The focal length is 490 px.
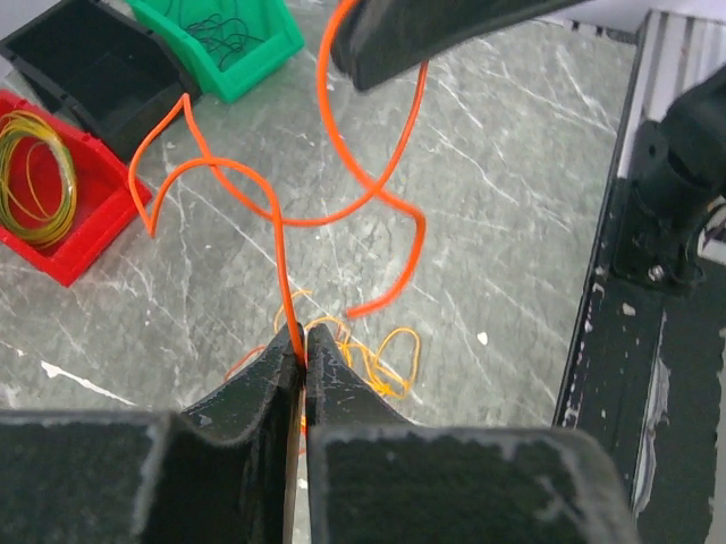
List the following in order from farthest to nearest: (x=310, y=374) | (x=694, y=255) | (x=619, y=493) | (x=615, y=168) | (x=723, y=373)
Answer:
(x=615, y=168)
(x=694, y=255)
(x=723, y=373)
(x=310, y=374)
(x=619, y=493)

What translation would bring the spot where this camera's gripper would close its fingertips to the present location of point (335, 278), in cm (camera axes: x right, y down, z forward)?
(-1.0, -1.2, 31.6)

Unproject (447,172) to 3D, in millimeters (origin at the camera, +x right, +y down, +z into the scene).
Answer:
(87, -104, 520)

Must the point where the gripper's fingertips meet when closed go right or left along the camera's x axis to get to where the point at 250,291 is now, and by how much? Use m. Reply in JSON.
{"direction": "left", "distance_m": 0.090}

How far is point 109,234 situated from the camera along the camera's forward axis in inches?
17.56

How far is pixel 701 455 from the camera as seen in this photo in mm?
401

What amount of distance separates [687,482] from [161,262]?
485mm

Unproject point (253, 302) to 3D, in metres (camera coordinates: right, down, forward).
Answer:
(-0.103, 0.028, 0.451)

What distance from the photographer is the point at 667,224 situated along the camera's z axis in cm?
47.7

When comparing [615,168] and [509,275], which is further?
[615,168]

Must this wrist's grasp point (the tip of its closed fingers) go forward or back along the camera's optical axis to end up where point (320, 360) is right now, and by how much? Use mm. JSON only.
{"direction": "back", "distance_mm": 40}

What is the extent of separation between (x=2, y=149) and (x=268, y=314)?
1.040 ft

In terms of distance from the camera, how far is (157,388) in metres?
0.413

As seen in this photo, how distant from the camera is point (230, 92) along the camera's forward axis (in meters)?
0.524

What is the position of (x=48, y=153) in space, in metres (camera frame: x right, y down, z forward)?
(-0.329, -0.124, 0.486)

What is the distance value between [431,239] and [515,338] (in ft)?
0.395

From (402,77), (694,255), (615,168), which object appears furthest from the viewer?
(402,77)

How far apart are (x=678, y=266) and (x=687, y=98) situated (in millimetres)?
151

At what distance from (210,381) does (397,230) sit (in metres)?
0.226

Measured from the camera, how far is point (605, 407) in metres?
0.419

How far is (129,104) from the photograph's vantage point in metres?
0.550

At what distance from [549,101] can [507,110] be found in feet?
0.165

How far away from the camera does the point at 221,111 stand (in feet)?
1.813

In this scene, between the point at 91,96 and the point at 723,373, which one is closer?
the point at 723,373

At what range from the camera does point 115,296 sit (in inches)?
17.70

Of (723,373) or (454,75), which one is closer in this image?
(723,373)

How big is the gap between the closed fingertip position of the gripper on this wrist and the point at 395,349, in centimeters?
29.5
